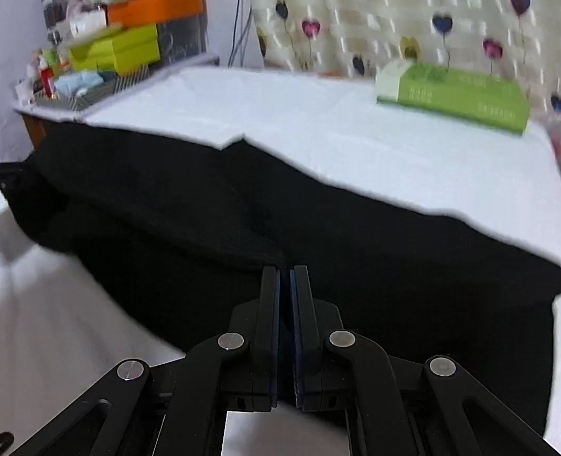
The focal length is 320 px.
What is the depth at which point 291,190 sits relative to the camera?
281mm

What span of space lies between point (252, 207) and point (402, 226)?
12.1 centimetres

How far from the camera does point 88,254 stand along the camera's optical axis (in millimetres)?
236

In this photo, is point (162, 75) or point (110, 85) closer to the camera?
point (110, 85)

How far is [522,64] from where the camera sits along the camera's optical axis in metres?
0.444

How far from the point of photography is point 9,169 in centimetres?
22.7

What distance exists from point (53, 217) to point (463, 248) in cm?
37.5

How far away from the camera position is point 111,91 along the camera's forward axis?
61.9 cm

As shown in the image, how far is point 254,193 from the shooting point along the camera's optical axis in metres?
0.277

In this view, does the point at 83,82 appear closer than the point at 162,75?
Yes

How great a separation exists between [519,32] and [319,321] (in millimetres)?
679

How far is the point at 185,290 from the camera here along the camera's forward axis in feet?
0.680

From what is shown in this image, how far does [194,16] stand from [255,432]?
38.15 inches

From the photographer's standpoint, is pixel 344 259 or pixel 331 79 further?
pixel 331 79

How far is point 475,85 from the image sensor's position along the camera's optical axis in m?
0.385

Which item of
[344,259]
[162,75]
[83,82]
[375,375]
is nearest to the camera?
[375,375]

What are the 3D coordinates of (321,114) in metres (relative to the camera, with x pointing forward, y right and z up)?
(0.422, 0.056, 0.155)

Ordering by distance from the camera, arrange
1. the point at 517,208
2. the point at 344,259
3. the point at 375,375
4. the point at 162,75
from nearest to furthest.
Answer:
1. the point at 375,375
2. the point at 344,259
3. the point at 517,208
4. the point at 162,75

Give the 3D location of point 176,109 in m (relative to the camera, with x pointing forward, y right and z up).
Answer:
(0.470, -0.167, 0.185)

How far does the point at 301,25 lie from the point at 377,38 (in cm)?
18.6

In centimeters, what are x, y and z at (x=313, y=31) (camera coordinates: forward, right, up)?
(66.1, 7.9, 46.2)

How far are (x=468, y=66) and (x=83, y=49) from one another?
36.90 inches

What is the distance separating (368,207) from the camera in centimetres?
26.2
